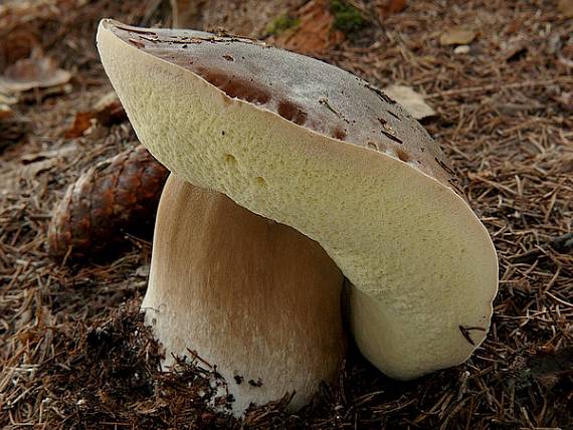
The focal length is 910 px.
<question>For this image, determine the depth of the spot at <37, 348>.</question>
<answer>The depth is 39.9 cm.</answer>
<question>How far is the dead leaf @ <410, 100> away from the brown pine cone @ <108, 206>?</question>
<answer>19.4 cm</answer>
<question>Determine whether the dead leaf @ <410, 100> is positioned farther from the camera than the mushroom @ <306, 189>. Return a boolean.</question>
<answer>true</answer>
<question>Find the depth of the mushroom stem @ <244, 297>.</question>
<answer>35.7 cm from the camera.</answer>
